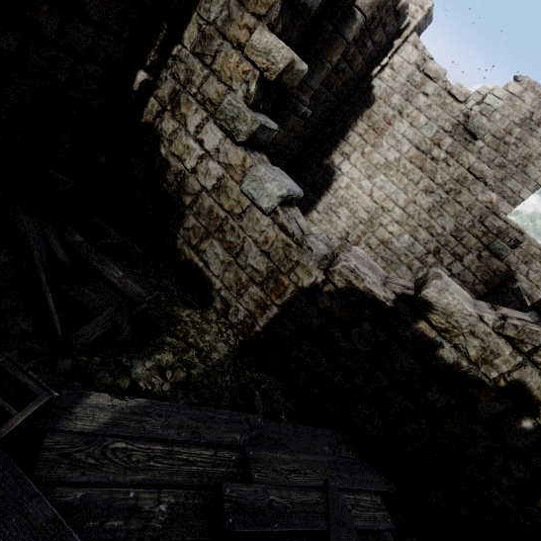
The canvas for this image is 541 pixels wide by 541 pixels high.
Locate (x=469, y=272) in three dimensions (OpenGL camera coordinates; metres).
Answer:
(7.29, -0.04, -12.08)

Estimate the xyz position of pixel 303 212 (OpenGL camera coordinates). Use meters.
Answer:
(1.42, 2.62, -14.04)

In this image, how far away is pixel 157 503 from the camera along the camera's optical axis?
2.79 m

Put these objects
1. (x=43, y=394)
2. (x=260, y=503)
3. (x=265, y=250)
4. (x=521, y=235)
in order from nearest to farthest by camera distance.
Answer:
(x=43, y=394)
(x=260, y=503)
(x=265, y=250)
(x=521, y=235)

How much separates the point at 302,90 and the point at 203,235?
5599mm

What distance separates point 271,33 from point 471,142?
988 centimetres

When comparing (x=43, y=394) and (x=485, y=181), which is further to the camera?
(x=485, y=181)

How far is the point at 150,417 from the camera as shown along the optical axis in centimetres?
325

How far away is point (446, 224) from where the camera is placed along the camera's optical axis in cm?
1198

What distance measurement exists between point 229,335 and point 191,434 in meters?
2.01

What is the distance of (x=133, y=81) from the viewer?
4.85 meters

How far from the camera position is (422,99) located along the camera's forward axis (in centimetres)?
1141

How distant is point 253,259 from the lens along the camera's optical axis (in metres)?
4.98

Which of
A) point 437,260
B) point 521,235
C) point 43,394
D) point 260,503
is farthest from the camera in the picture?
point 521,235

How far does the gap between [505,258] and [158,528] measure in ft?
42.7

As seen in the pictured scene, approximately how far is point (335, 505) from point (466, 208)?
1119 cm

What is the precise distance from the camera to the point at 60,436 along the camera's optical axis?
8.81 ft

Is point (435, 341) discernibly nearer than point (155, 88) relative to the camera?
Yes

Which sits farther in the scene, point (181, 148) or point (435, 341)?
point (181, 148)

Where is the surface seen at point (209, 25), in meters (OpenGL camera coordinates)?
(-0.92, 3.68, -4.50)

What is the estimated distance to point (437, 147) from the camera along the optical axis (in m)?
11.5

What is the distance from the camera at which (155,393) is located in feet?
12.2

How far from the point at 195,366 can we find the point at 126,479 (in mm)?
1705
